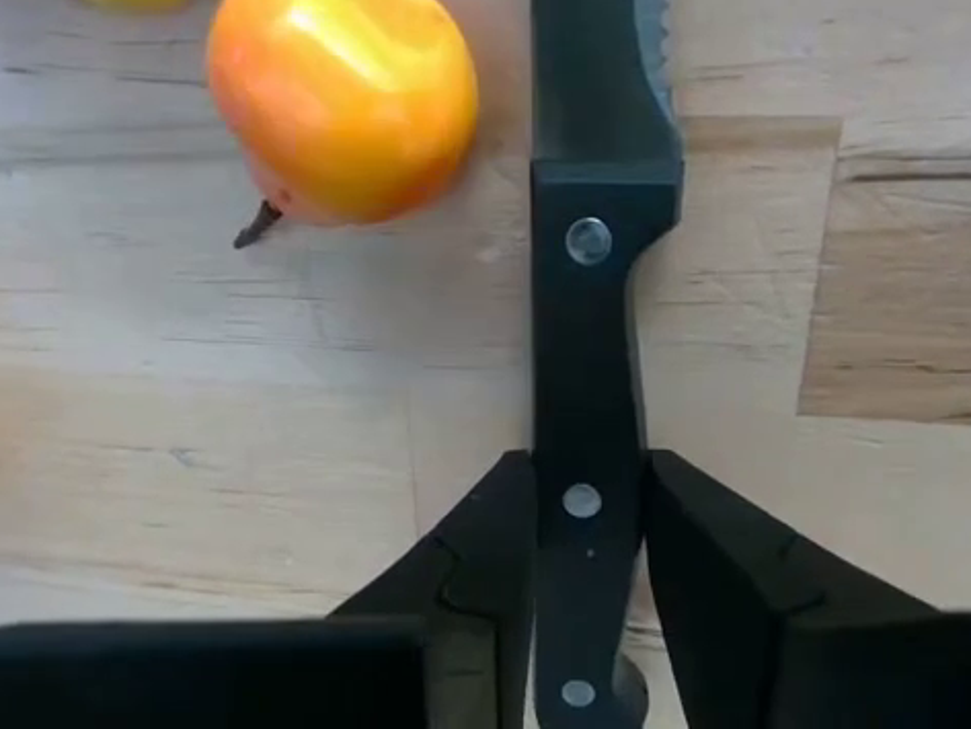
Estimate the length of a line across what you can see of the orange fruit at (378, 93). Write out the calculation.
Physical size: about 2.8 cm
Edge pixels: (223, 120), (474, 77)
Size in the image = sqrt((474 - 223)^2 + (120 - 77)^2) = 255 px
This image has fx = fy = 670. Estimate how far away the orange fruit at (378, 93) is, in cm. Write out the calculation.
Distance = focal length * physical size / size in the image = 670 * 2.8 / 255 = 7.4 cm
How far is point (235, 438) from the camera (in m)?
0.119
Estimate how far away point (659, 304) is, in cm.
9.9
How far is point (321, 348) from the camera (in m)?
0.110
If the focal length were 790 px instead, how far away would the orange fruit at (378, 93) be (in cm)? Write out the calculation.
Distance = focal length * physical size / size in the image = 790 * 2.8 / 255 = 8.7 cm
